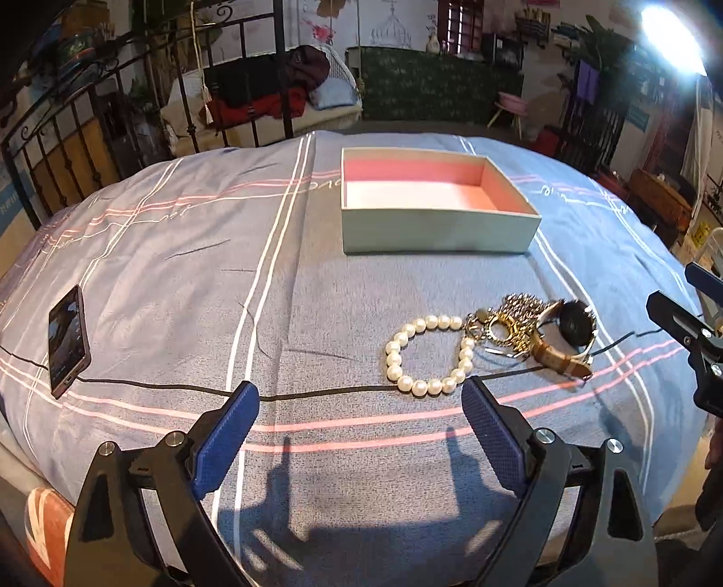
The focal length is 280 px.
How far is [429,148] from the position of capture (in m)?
0.438

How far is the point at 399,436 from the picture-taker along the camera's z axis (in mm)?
146

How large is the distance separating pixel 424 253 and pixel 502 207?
145 millimetres

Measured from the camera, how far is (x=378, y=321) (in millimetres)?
203

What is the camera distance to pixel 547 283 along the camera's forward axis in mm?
234

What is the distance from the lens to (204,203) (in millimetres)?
348

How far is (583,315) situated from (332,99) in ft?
5.201

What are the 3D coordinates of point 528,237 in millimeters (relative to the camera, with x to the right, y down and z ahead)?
(173, -69, 245)

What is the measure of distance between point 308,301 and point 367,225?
82mm

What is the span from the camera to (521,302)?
0.213m

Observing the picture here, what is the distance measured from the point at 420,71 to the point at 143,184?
2509mm

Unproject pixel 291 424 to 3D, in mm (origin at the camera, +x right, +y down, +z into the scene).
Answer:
(-43, 74, 155)

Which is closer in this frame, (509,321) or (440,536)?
(440,536)

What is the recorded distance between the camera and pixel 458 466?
5.17 inches

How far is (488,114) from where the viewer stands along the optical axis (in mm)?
2213

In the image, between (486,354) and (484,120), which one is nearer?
(486,354)

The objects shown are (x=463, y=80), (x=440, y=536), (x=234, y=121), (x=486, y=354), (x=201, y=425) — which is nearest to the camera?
(x=201, y=425)

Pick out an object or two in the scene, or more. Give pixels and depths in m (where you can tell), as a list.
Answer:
- tan strap (556,359): 0.162 m
- black cable (180,387)
- phone (68,341)
- pearl bracelet (427,354)
